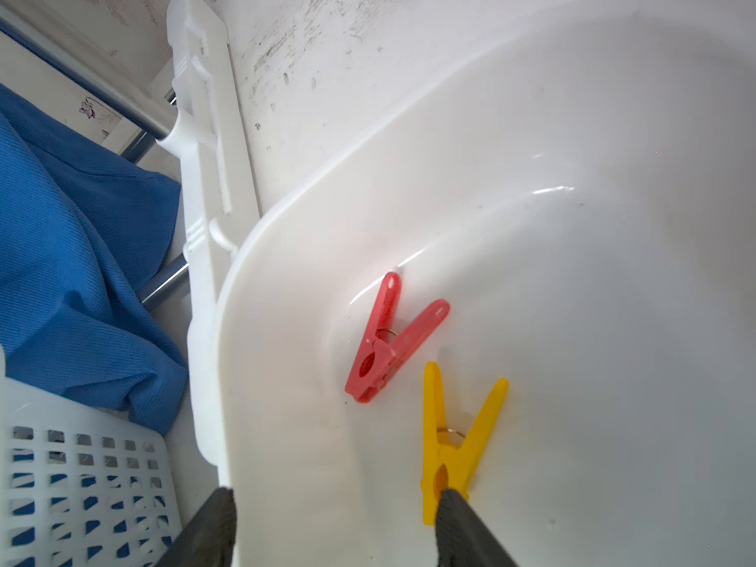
### fingertips—the red clothespin at <382, 355> distance?
2.7 inches.

### Approach-axis distance from fingertips to the yellow clothespin at <448, 461>, please.
1.1 inches.

### What planar nudge makes the fingers point straight at the shallow translucent white plastic tub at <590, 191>?
3.7 inches to the right, then 2.6 inches up.

### Checking: how far is the shallow translucent white plastic tub from my camera right now?
5.1 inches.

### how far sideways is the yellow clothespin at <448, 461> from the tool tip
1.6 inches to the right.

